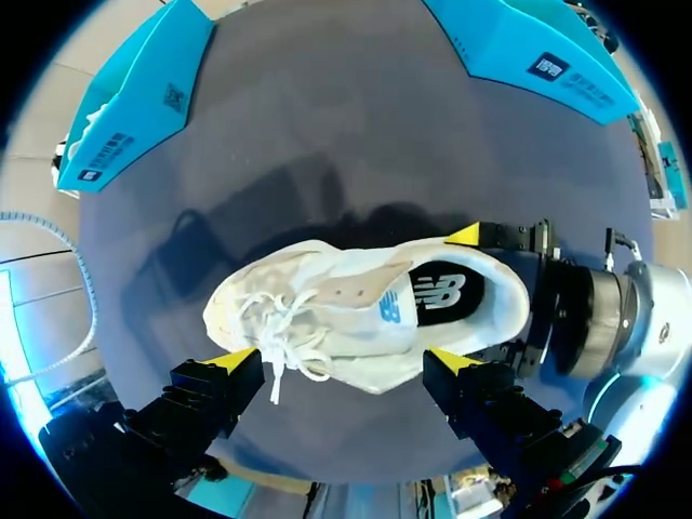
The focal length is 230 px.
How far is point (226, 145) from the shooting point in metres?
0.233

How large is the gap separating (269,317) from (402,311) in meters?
0.097

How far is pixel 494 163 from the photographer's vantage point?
0.202m

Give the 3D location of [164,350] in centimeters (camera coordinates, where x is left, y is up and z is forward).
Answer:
(31.1, -14.9, 28.6)

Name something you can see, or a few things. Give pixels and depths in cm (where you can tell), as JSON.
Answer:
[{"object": "dark insole", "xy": [443, 295], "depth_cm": 18.8}, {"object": "shoe", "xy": [346, 314]}]

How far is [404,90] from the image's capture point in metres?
0.202

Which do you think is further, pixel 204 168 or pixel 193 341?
pixel 193 341

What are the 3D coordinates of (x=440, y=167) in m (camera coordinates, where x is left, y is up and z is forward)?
(-0.102, 0.103, 0.211)

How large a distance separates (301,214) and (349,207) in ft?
0.169

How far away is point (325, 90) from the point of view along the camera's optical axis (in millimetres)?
212

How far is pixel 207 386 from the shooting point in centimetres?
6.3

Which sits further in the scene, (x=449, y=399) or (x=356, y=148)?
(x=356, y=148)

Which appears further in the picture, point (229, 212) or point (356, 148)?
point (229, 212)

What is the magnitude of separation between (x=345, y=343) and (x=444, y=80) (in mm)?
312

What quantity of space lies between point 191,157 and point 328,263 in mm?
255

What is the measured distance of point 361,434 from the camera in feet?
0.849

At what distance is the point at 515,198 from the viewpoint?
0.203 m

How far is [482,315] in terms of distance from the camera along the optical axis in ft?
0.535
